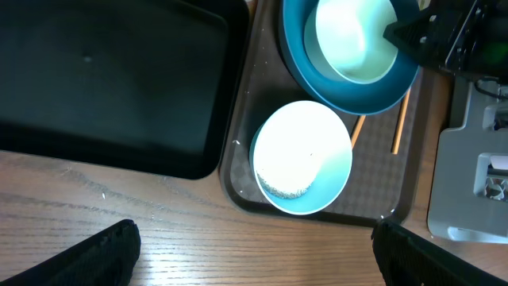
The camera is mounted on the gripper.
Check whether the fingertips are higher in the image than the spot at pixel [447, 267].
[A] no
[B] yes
B
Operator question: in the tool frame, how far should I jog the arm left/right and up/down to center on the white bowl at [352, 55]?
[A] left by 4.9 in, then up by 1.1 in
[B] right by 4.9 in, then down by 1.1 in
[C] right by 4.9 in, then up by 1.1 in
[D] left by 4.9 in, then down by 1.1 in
C
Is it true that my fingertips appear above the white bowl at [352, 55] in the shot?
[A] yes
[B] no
B
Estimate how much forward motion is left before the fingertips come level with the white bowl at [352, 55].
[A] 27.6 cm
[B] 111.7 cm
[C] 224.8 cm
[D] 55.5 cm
A
